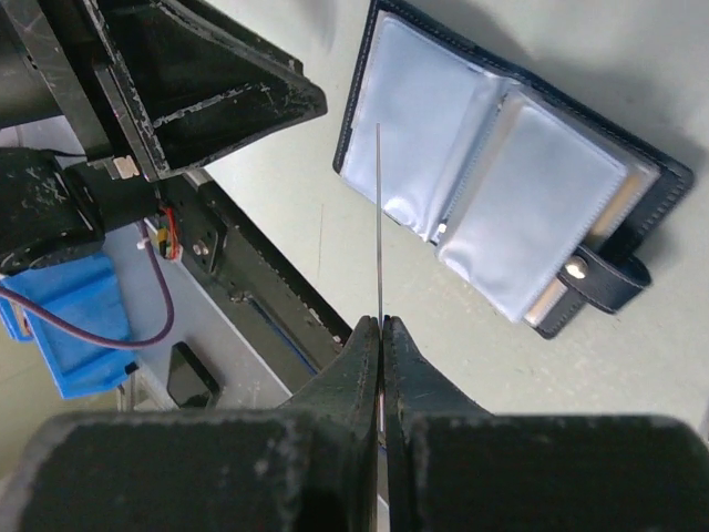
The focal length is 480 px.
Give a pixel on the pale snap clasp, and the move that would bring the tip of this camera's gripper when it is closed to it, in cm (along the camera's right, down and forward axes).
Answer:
[575, 269], offset (8.4, -1.6, 4.5)

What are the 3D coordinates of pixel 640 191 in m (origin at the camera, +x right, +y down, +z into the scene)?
(0.105, -0.028, 0.168)

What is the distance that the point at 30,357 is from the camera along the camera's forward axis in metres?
1.42

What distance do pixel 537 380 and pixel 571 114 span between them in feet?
0.48

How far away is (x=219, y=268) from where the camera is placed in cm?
44.3

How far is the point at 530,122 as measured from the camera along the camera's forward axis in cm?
18.3

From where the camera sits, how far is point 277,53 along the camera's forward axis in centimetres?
23.6

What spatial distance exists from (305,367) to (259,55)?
0.925 feet

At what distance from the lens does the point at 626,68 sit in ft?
0.54

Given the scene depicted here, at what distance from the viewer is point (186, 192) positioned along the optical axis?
41.7 cm

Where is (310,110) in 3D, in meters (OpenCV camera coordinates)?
(-0.020, -0.071, 0.220)

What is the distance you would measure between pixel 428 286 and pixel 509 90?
127mm

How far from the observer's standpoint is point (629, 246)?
0.18 meters

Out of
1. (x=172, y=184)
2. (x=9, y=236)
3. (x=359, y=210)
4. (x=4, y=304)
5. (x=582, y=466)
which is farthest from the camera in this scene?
(x=4, y=304)

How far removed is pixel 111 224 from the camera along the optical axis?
409 mm

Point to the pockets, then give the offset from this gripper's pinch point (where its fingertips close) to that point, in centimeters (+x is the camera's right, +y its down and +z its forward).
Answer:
(497, 188), offset (5.4, -5.1, 5.6)

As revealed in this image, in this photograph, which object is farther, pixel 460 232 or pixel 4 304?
pixel 4 304

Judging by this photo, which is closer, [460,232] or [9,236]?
[460,232]

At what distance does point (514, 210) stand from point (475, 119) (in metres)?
0.04
